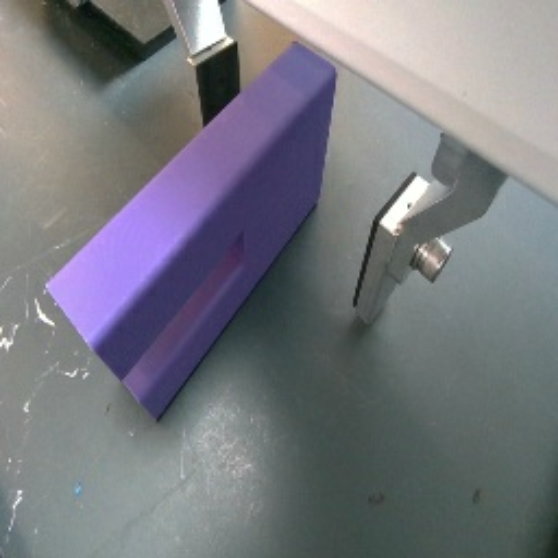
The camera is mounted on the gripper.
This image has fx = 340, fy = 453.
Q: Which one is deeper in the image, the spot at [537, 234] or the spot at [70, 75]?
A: The spot at [70, 75].
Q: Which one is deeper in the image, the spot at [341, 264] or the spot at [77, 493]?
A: The spot at [341, 264].
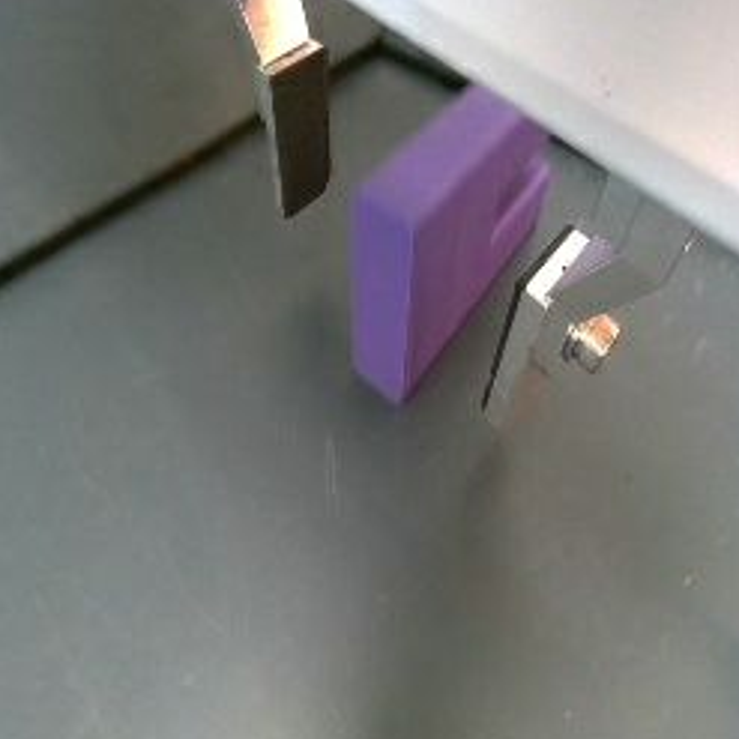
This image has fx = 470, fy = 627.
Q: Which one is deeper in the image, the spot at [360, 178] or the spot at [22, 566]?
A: The spot at [360, 178].
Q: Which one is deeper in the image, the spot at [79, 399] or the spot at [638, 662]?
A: The spot at [79, 399].
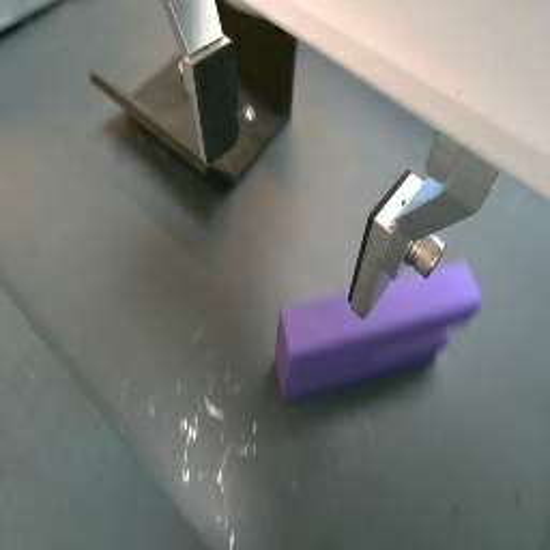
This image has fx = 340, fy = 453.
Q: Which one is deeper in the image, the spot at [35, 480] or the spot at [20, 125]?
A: The spot at [20, 125].
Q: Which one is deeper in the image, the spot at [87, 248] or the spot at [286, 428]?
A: The spot at [87, 248].
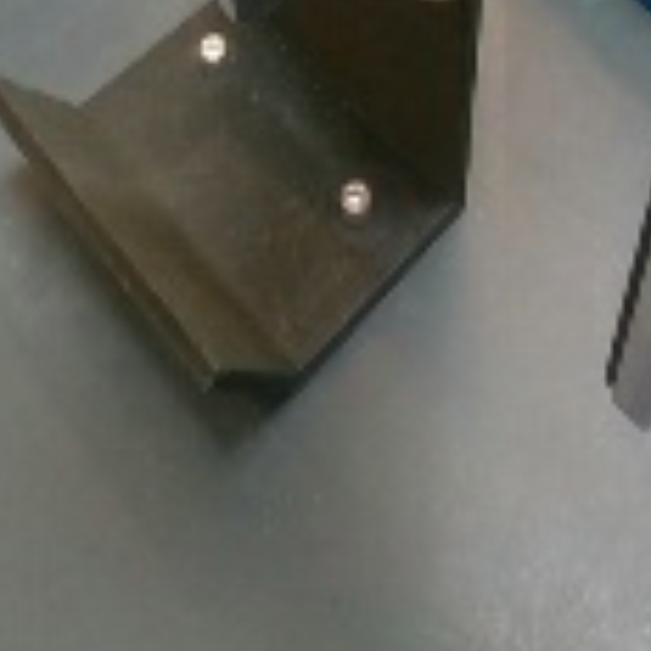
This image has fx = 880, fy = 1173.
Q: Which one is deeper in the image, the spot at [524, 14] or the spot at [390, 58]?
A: The spot at [524, 14].
